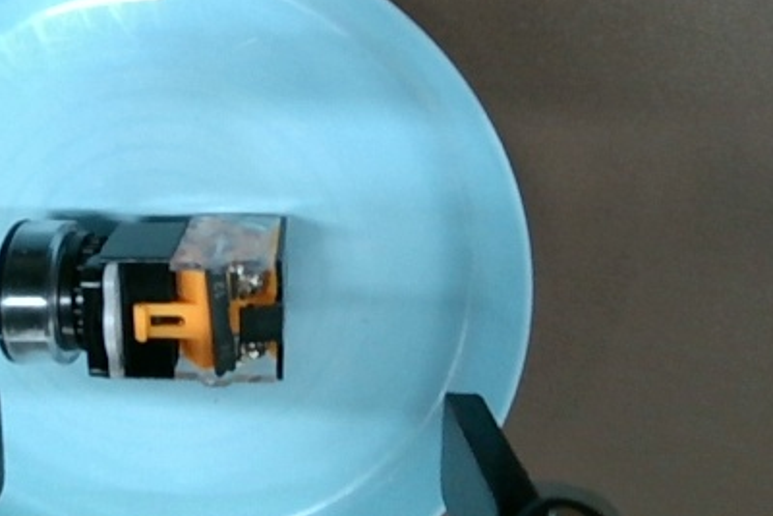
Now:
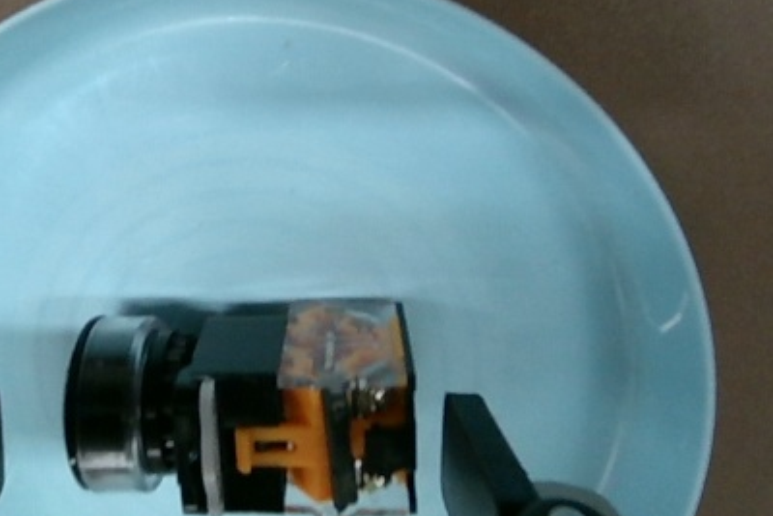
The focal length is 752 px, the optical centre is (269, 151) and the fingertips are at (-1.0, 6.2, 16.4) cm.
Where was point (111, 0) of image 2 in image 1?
out of view
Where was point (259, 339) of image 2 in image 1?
[161, 237]
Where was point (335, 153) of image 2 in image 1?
[235, 89]
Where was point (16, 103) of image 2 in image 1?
out of view
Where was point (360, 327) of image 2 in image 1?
[248, 232]
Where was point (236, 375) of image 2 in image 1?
[136, 260]
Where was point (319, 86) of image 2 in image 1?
[224, 30]
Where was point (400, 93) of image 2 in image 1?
[292, 40]
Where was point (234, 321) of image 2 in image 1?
[142, 226]
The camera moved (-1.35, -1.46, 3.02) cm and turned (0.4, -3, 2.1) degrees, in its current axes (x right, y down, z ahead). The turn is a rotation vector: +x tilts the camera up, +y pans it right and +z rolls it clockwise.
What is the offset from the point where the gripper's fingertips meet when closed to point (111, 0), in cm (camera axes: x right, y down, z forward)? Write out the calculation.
Same point in image 1: out of view, so can't triangulate
Estimated depth ≈ 14.6 cm
Right of the camera = (x − centre x) × depth / focal length = (111 − 269) × 14.6 / 752 = -3.1 cm
Down from the camera = (y − centre y) × depth / focal length = (0 − 151) × 14.6 / 752 = -2.9 cm
Offset = (right, down, depth) − fingertips = (-3.1, -2.9, 14.6) − (-1.0, 6.2, 16.4) = (-2.1, -9.1, -1.8) cm
If I closed now, would that point be between the fingertips? no
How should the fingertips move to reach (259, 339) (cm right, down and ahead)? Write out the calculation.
Same point in image 1: (161, 237)
Lens distortion: small
With the camera's turn undone = (161, 237) rotated by (-0.4, 3, -2.1) degrees = (204, 245)
Shift in y = 245 − 339 = -94 px
Pixels from centre = 245 − 151 = 94 px
Depth = (focal length × move down − pixels from centre × move ahead) / shift = (752 × (-1.46) − 94 × 3.02) / (-94) = (-1097.92 − 283.88) / (-94) = -1381.8 / (-94) = 14.7 cm
Right of the camera = (x − centre x) × depth / focal length = (259 − 269) × 14.7 / 752 = -0.2 cm
Down from the camera = (y − centre y) × depth / focal length = (339 − 151) × 14.7 / 752 = 3.7 cm
Offset = (right, down, depth) − fingertips = (-0.2, 3.7, 14.7) − (-1.0, 6.2, 16.4) = (0.8, -2.5, -1.7) cm
If I closed now, would that point be between the fingertips? no
